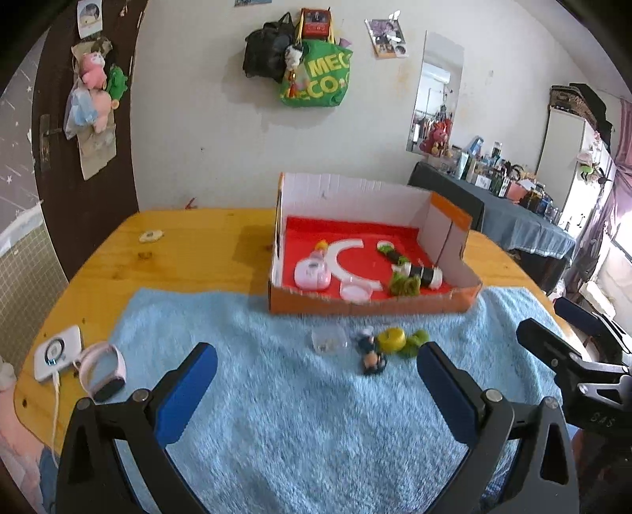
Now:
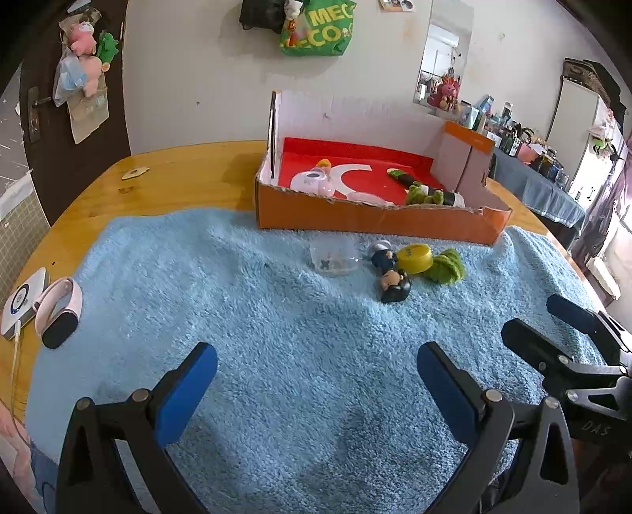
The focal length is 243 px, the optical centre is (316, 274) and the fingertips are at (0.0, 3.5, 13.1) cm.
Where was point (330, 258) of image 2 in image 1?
[327, 344]
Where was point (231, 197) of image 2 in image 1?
[244, 279]
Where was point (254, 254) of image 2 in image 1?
[270, 341]
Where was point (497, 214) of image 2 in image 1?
[467, 292]
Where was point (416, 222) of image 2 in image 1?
[396, 308]
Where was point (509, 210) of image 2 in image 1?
[479, 284]
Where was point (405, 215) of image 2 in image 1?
[386, 306]
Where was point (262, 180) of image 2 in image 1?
[274, 283]
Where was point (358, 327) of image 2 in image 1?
[346, 396]
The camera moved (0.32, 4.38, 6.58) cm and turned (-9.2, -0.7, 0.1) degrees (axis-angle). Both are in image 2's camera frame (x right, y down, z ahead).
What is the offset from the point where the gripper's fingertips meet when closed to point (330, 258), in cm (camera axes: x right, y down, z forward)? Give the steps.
In image 1: (327, 344)
Lens distortion: small
With the camera's turn undone = (327, 344) rotated by (9.2, 0.7, -0.1) degrees = (330, 303)
Disparity in y = 303 − 258 = 45 px
Pixels from centre = 303 − 274 = 29 px
Depth = (focal length × move down − pixels from centre × move ahead) / disparity = (243 × 4.38 − 29 × 6.58) / 45 = (1064.34 − 190.82) / 45 = 873.52 / 45 = 19.4 cm
Right of the camera = (x − centre x) × depth / focal length = (330 − 316) × 19.4 / 243 = 1.1 cm
Down from the camera = (y − centre y) × depth / focal length = (258 − 274) × 19.4 / 243 = -1.3 cm
From the fingertips = (right, down, depth) − fingertips = (1.1, -1.3, 19.4) − (0.0, 3.5, 13.1) = (1.1, -4.8, 6.3) cm
Between the fingers? no
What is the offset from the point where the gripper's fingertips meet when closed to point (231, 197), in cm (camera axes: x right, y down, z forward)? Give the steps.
In image 1: (244, 279)
Lens distortion: too large to triangulate
Estimated depth ≈ 26.4 cm
Right of the camera ≈ -10.1 cm
Down from the camera ≈ -9.0 cm
From the fingertips = (right, down, depth) − fingertips = (-10.1, -9.0, 26.4) − (0.0, 3.5, 13.1) = (-10.1, -12.5, 13.3) cm
Between the fingers? no
